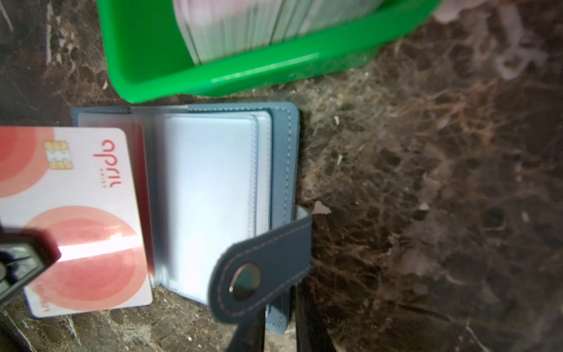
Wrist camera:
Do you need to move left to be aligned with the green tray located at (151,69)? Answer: Yes
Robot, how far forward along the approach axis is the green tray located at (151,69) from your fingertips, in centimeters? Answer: Approximately 2.0 cm
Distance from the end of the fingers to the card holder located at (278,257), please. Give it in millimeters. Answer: Approximately 40 mm
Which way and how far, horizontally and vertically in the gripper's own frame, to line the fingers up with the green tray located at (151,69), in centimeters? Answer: 4.8 cm left, then 9.0 cm up
